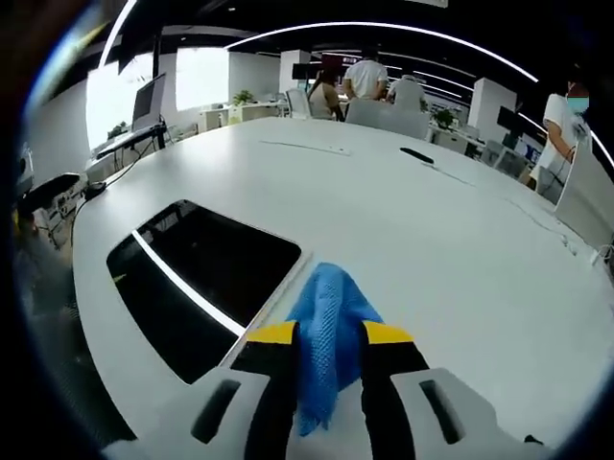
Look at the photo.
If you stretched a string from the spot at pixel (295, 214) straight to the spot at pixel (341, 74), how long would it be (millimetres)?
2608
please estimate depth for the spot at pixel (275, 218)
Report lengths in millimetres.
232
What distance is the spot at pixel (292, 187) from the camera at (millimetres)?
300
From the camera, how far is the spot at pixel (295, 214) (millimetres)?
241
